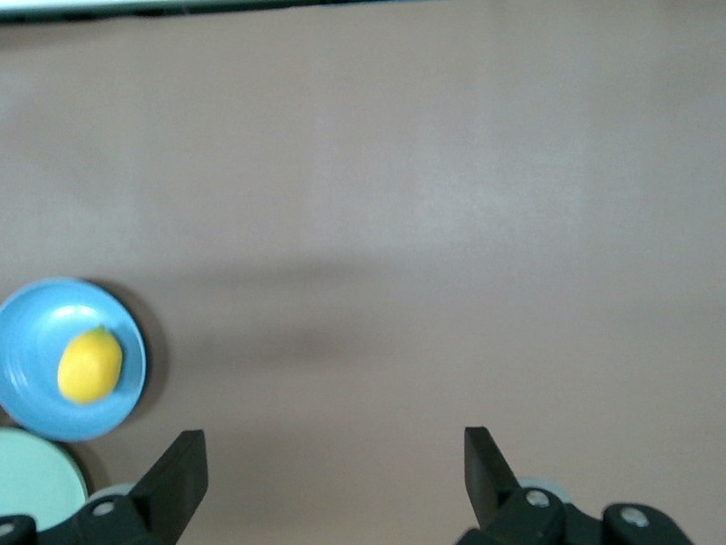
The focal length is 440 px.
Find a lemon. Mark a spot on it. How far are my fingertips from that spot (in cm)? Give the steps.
Where the fingertips would meet: pixel (336, 434), depth ~ 16.4 cm
Lemon: pixel (89, 369), depth ~ 51.1 cm
Forward = object depth - fingertip depth = 51.1 - 16.4 = 34.7 cm
Right of the fingertips ~ -31.4 cm
Down from the fingertips ~ 5.2 cm
Total distance = sqrt(forward**2 + right**2 + down**2) = sqrt(34.7**2 + (-31.4)**2 + 5.2**2) = 47.1 cm
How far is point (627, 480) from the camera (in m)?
0.547
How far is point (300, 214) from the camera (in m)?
0.530
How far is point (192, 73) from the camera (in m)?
0.519
